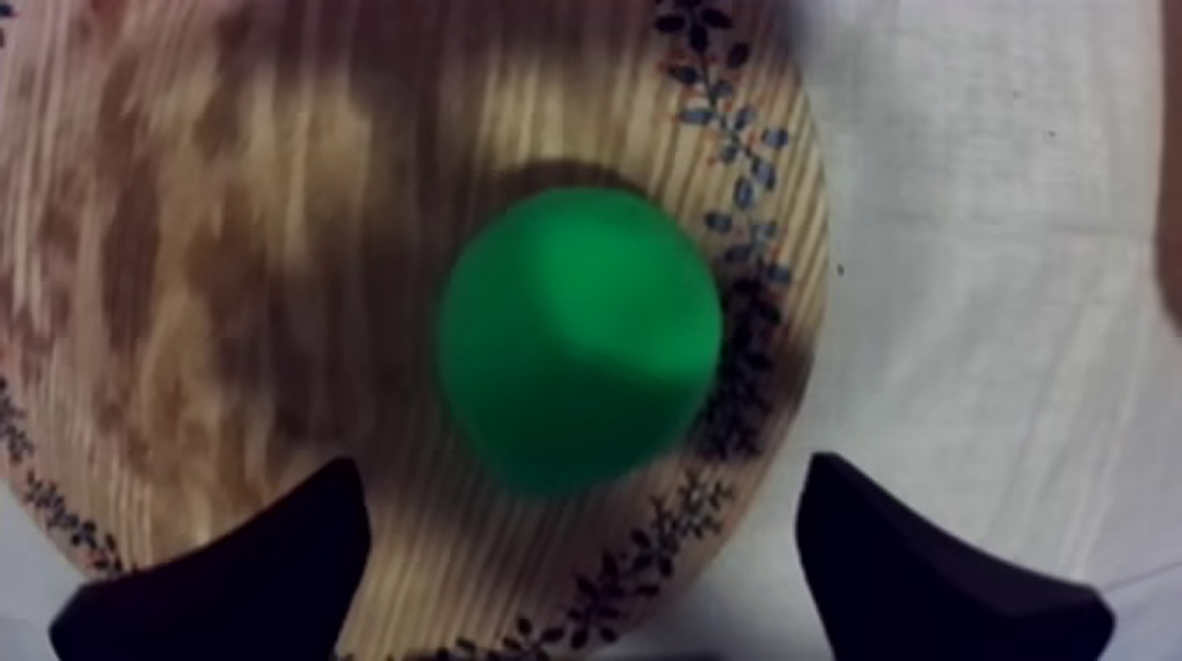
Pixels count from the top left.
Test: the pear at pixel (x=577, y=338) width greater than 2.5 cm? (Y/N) Y
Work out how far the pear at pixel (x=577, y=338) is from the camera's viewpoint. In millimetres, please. 125 mm
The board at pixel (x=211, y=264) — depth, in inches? 6.7 in
